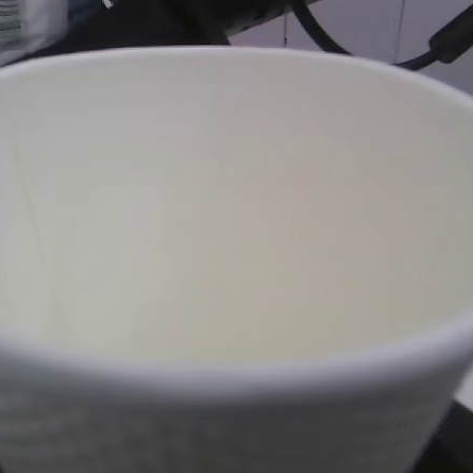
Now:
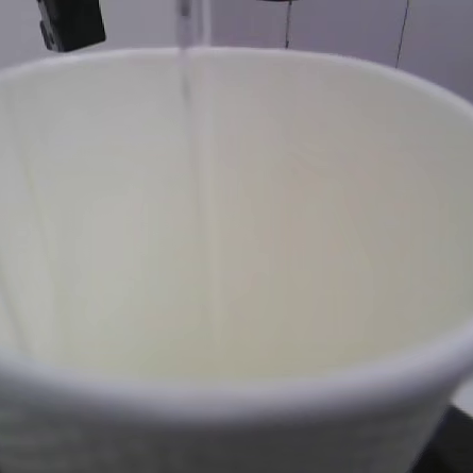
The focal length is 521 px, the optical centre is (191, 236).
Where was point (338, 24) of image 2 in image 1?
[335, 19]
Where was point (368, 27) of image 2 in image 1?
[365, 20]
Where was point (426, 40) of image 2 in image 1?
[424, 32]
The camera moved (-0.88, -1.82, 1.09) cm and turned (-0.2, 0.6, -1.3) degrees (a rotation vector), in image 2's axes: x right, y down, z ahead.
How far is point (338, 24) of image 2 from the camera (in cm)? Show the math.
Same point in image 1: (335, 19)
Lens distortion: small
Corrected for the turn = (335, 19) rotated by (0.2, -0.6, 1.3) degrees = (334, 21)
Disparity in x = 334 - 338 = -4 px, too small to triangulate
Depth ≈ 197.3 cm
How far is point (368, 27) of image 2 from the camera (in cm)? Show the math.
Same point in image 1: (365, 20)
Lens distortion: small
Corrected for the turn = (365, 20) rotated by (0.2, -0.6, 1.3) degrees = (364, 23)
Disparity in x = 364 - 368 = -4 px, too small to triangulate
Depth ≈ 199.7 cm
